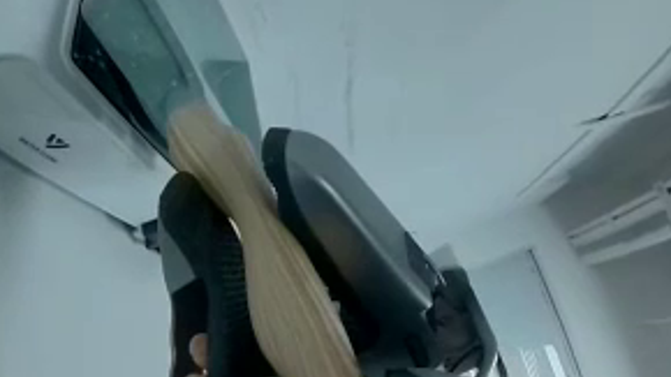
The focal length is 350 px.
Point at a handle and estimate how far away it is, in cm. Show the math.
Location: (288, 331)
Opposite edges: (258, 344), (337, 310)
Apparent span = √((337 - 258)² + (344 - 310)²) = 86 px
Actual span ≈ 2.4 cm
Distance = focal length · actual span / apparent span = 350 · 2.4 / 86 = 9.8 cm
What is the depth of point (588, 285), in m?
2.094
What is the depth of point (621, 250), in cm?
176.7
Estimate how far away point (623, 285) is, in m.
2.029
